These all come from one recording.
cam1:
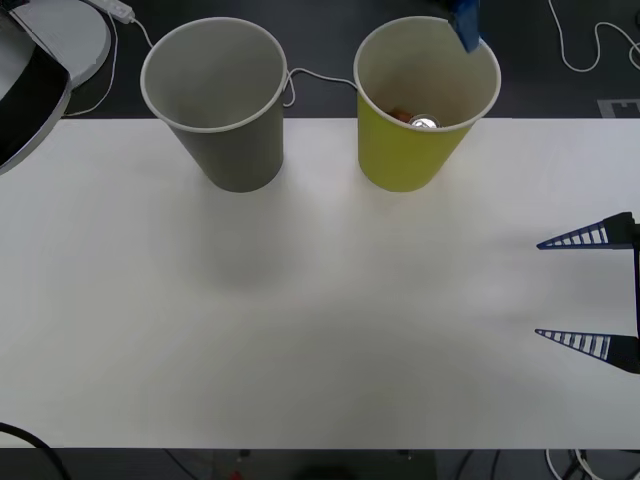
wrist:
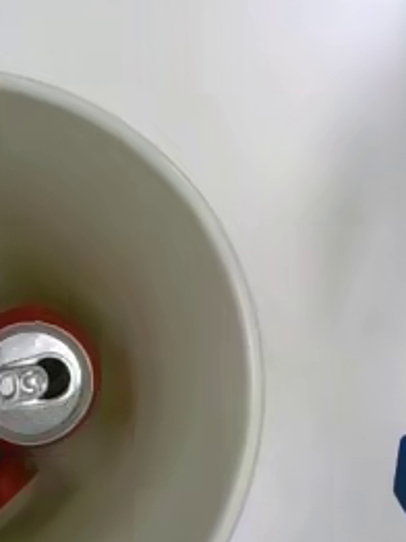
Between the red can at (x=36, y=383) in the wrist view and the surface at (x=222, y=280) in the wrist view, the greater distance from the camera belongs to the red can at (x=36, y=383) in the wrist view.
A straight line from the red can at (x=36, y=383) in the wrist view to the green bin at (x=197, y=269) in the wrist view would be 9.4 cm long.
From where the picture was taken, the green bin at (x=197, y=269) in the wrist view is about 30.2 cm away.
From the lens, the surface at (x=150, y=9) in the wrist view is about 57.0 cm away.
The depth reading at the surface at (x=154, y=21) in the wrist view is 56.9 cm.
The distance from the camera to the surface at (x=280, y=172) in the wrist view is 56.7 cm.
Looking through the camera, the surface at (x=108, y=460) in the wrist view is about 41.4 cm away.
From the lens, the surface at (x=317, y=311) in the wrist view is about 55.2 cm away.
